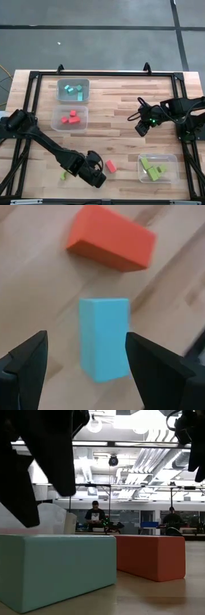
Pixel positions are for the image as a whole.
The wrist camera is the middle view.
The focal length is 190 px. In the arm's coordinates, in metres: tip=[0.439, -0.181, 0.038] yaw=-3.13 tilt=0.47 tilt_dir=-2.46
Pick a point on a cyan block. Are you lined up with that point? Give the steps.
Cyan block: pixel (105, 337)
Where the gripper would land: (65, 328)
Gap right in the image ≈ 0.020 m
Gap up in the image ≈ -0.003 m
Image right, in the arm's axes = (cos(yaw), sin(yaw)) = (cos(-3.13), sin(-3.13)) = (-1.000, -0.012)
Image up, in the arm's axes = (-sin(yaw), cos(yaw)) = (0.012, -1.000)
Move = gap right * image right + gap up * image up = 0.020 * (-1.000, -0.012) + (-0.003) * (0.012, -1.000) = (-0.020, 0.003) m
Goal = tip + move = (0.439, -0.181) + (-0.020, 0.003) = (0.419, -0.178) m
Distance to move = sqrt((-0.020)^2 + 0.003^2) = 0.02022 m
Lined up (within 0.02 m)? 0.02022 >= 0.02, so no
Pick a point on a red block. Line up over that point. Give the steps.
Red block: pixel (111, 237)
Where the gripper would land: (65, 328)
Gap right in the image ≈ 0.024 m
Gap up in the image ≈ 0.069 m
Image right, in the arm's axes = (cos(yaw), sin(yaw)) = (cos(-3.13), sin(-3.13)) = (-1.000, -0.012)
Image up, in the arm's axes = (-sin(yaw), cos(yaw)) = (0.012, -1.000)
Move = gap right * image right + gap up * image up = 0.024 * (-1.000, -0.012) + 0.069 * (0.012, -1.000) = (-0.023, -0.069) m
Goal = tip + move = (0.439, -0.181) + (-0.023, -0.069) = (0.416, -0.250) m
Distance to move = sqrt((-0.023)^2 + (-0.069)^2) = 0.073 m
Lined up before moving (within 0.02 m)? 0.073 >= 0.02, so no
